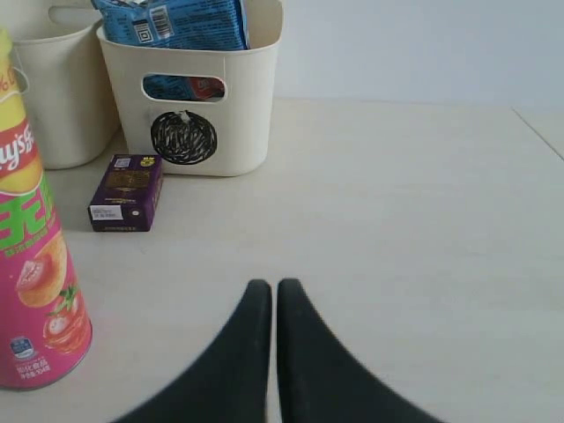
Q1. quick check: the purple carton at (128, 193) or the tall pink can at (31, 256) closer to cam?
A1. tall pink can

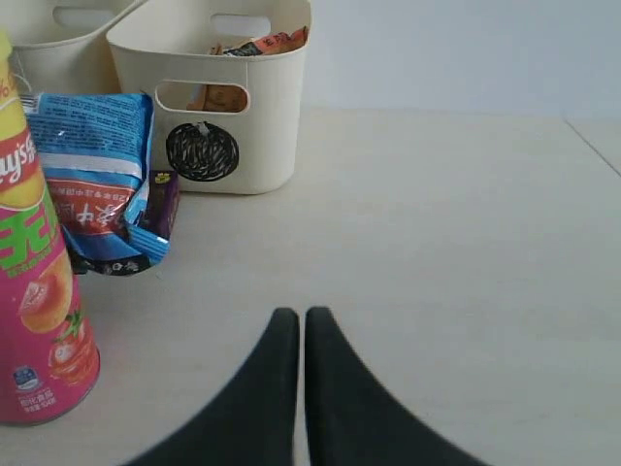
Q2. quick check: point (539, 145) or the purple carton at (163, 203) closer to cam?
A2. purple carton at (163, 203)

